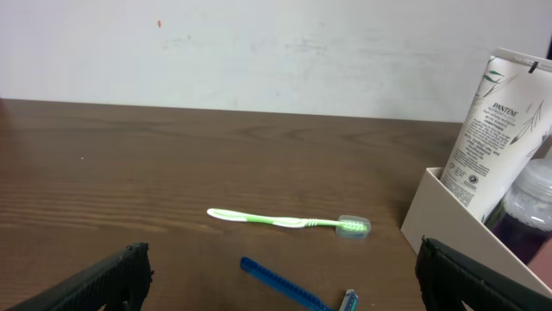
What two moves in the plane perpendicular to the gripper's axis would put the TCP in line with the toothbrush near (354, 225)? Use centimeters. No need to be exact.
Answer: The gripper should go 9 centimetres right and 14 centimetres down.
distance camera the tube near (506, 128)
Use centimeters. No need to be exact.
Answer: It's roughly 21 centimetres from the lens.
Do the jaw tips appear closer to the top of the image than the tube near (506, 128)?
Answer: No.
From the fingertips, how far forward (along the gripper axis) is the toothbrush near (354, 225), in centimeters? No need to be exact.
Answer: The toothbrush near (354, 225) is 18 centimetres ahead.
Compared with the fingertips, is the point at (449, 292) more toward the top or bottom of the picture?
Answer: The point at (449, 292) is nearer the bottom of the picture than the fingertips.
